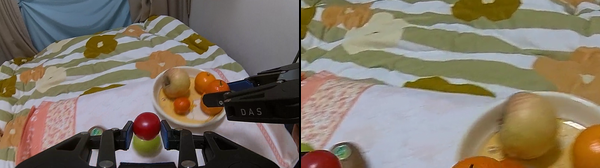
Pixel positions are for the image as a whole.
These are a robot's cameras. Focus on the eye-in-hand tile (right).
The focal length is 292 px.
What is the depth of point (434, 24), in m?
0.939
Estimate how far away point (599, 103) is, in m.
0.630
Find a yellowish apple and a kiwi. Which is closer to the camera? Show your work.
Yellowish apple: at (527, 124), depth ≈ 28.4 cm
Kiwi: at (350, 161), depth ≈ 31.6 cm
Compare the depths: 28.4 < 31.6
Answer: yellowish apple
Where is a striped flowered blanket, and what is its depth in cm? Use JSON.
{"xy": [509, 30], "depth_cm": 83.8}
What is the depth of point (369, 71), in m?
0.838
